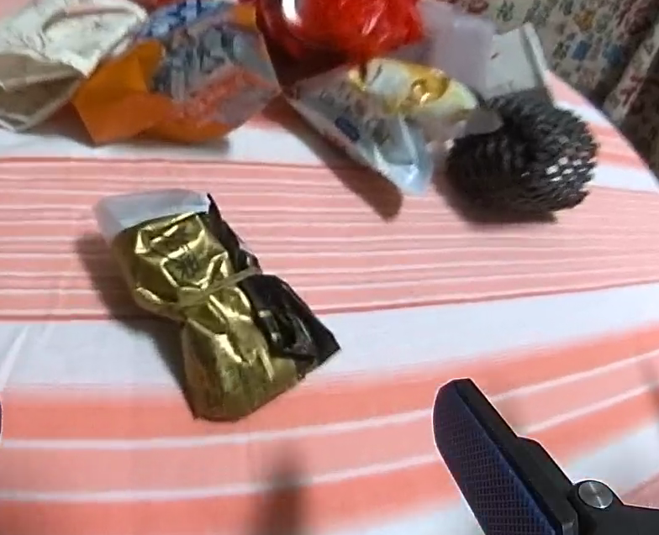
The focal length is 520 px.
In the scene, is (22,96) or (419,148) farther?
(419,148)

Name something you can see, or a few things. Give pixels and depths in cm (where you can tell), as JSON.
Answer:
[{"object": "orange packet", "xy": [186, 83], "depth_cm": 18.9}, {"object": "beige bag", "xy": [43, 58], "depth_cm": 17.7}, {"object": "gold foil wrapper", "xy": [211, 306], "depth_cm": 15.4}, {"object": "red plastic bag", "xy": [345, 3], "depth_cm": 21.1}, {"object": "black foam net", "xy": [522, 167]}]

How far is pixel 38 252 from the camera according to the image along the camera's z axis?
17.0cm

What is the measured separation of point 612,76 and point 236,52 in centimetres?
103.8

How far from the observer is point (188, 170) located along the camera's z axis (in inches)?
8.63

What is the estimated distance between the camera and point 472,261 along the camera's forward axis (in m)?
0.243

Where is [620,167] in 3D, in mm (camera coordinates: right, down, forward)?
(246, -75, 377)

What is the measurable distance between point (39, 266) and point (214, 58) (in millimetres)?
104

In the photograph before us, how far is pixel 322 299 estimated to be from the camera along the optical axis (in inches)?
7.92

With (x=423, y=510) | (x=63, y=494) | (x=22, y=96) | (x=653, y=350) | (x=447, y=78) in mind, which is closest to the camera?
(x=63, y=494)

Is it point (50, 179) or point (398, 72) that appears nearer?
point (50, 179)

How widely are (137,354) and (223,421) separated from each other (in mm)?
36

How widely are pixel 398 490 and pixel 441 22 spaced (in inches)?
8.81

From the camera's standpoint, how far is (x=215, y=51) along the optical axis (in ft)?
0.600

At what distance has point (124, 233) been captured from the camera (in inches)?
6.04

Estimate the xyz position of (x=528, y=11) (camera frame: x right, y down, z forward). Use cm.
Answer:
(37.9, -43.9, 80.1)

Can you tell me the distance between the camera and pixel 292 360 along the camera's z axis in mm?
160

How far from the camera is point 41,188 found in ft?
0.614
